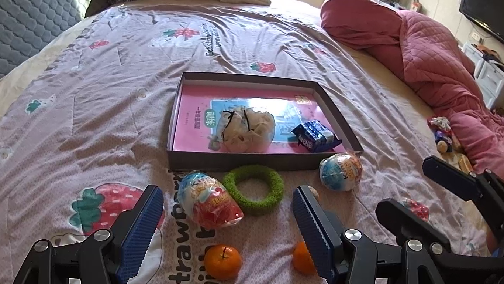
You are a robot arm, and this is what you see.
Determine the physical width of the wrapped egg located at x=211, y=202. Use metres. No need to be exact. 0.05 metres
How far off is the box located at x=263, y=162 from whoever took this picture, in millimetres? 306 millimetres
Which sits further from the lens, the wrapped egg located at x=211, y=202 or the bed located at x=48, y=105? the bed
